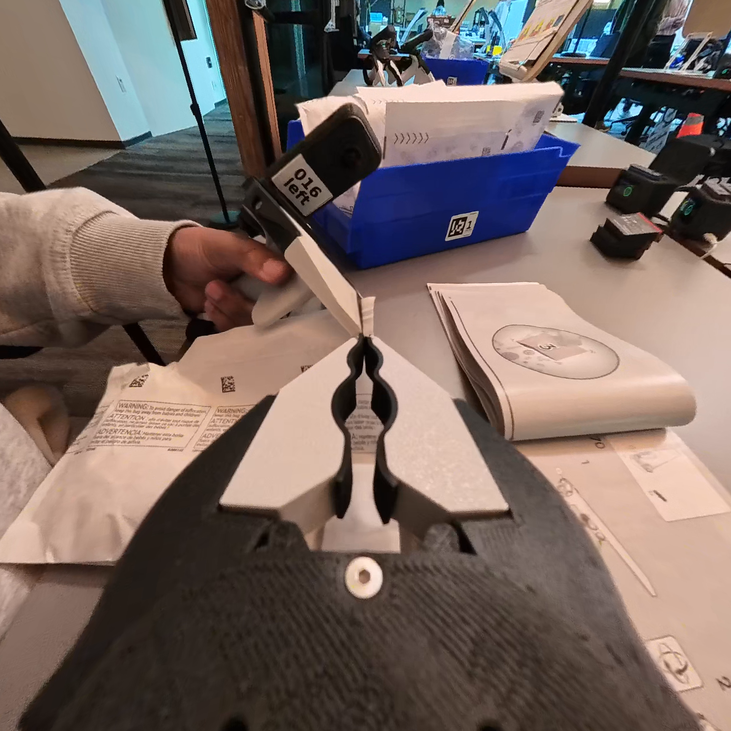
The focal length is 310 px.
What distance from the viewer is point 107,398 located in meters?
0.20

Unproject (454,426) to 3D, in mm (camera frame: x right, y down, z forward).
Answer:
(24, 17, 84)

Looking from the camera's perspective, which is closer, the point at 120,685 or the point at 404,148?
the point at 120,685

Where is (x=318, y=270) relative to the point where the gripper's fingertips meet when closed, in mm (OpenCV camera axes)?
(-25, -35, 7)

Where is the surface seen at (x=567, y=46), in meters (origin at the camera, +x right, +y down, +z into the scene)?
(2.338, -3.696, 3.551)

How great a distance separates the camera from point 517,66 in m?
0.84

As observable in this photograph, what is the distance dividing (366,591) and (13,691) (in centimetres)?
17.8

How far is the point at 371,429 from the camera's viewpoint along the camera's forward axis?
0.21m

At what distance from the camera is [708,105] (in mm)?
1562

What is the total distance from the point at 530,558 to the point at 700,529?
0.20 m

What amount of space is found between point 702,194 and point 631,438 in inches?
17.57

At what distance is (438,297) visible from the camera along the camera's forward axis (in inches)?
12.22

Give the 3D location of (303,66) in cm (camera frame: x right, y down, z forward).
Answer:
(-38.3, -184.2, 188.9)

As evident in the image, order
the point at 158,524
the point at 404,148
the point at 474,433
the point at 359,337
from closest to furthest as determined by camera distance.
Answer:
the point at 158,524 → the point at 474,433 → the point at 359,337 → the point at 404,148

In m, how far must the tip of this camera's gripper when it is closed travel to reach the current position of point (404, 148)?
0.23

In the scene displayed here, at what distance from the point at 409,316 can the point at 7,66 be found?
4545mm

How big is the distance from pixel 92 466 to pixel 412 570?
200 millimetres

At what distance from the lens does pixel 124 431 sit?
187mm

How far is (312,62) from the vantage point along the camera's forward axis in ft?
6.30

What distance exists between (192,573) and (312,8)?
7.268 ft

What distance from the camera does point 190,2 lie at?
384.0 centimetres

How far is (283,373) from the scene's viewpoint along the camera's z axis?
18.2 cm

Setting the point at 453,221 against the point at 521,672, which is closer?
the point at 521,672

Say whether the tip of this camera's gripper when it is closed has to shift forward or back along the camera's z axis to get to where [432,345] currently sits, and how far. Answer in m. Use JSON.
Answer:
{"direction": "forward", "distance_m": 0.114}

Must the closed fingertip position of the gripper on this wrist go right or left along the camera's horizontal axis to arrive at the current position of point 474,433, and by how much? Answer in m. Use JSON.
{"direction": "right", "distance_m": 0.029}

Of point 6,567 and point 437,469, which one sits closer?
point 437,469

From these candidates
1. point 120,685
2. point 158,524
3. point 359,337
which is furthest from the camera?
point 359,337
